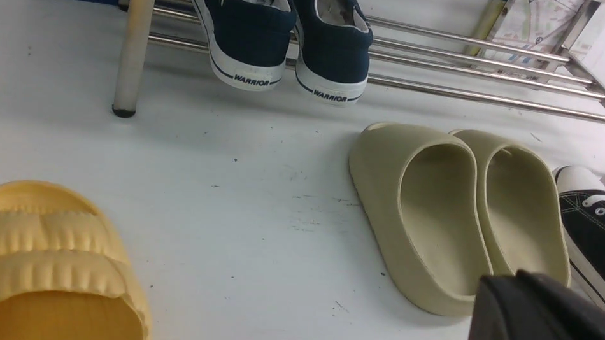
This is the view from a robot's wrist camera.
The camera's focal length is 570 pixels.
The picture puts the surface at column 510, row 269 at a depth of 52.4 cm.
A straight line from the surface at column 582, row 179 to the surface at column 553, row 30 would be 37.9 cm long.
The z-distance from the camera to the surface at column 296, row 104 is 67.3 cm.
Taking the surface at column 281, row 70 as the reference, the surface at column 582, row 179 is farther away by 11.9 cm.
